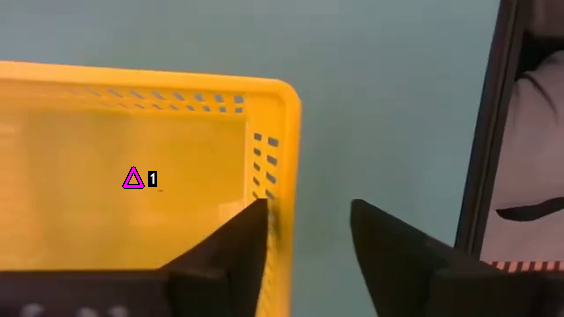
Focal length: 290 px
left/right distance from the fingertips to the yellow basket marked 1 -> 91 millimeters left
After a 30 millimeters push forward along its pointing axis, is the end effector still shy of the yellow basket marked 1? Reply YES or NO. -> YES
